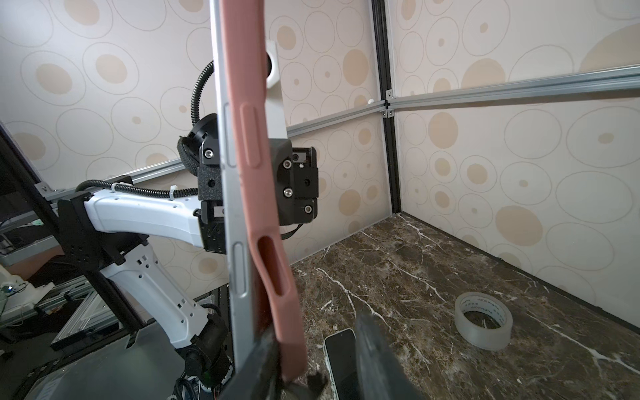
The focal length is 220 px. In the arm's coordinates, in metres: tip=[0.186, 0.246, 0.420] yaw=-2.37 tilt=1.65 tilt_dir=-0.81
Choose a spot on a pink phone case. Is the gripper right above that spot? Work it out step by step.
Pink phone case: at (243, 13)
Spot straight below the gripper: (317, 326)
Error right in the picture ~ -0.001 m
Error up in the picture ~ 0.015 m
Picture right, in the arm's axes = (cos(yaw), sin(yaw)) = (cos(-2.37), sin(-2.37)) = (-0.717, -0.697)
Picture up, in the arm's axes = (-sin(yaw), cos(yaw)) = (0.697, -0.717)
Move = error right * picture right + error up * picture up = -0.001 * (-0.717, -0.697) + 0.015 * (0.697, -0.717) = (0.011, -0.010) m
Goal = tip + move = (0.186, 0.246) + (0.011, -0.010) = (0.197, 0.236) m
Distance to move = sqrt(0.011**2 + (-0.010)**2) = 0.015 m
Lined up (within 0.02 m)? 0.015 < 0.02, so yes
